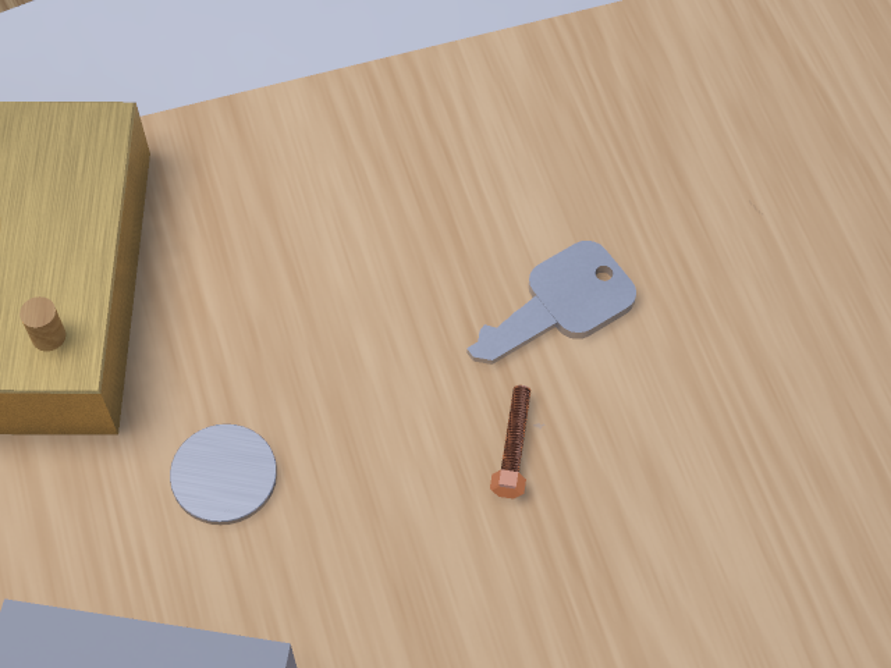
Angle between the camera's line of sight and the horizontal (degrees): 62
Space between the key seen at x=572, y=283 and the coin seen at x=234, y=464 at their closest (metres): 0.048
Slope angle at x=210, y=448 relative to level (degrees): 0
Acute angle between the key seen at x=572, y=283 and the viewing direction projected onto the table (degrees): 56
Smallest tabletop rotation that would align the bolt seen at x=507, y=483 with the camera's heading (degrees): 8
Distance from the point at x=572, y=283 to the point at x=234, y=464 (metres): 0.085
